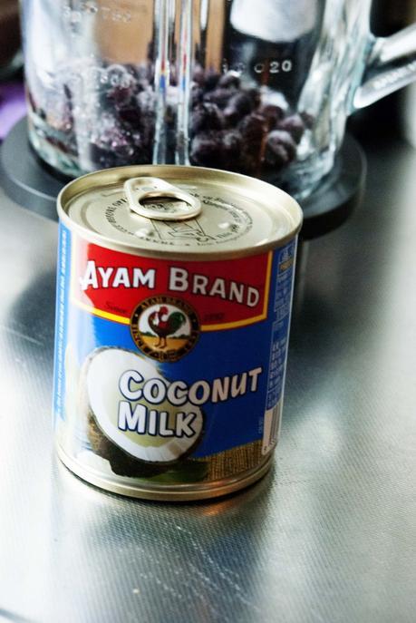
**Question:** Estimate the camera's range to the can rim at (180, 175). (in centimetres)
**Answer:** Approximately 49.5 cm.

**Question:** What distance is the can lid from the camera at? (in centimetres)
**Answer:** About 46.7 cm from the camera.

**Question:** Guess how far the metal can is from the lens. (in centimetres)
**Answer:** 44.0 cm or so.

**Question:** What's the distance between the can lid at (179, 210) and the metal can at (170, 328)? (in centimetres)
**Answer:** That's roughly 4.5 cm.

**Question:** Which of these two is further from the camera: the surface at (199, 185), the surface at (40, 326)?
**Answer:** That would be the surface at (40, 326).

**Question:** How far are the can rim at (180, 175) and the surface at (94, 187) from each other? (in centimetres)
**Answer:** It's about 3.1 cm.

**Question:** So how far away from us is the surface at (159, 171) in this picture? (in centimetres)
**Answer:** Roughly 49.2 cm.

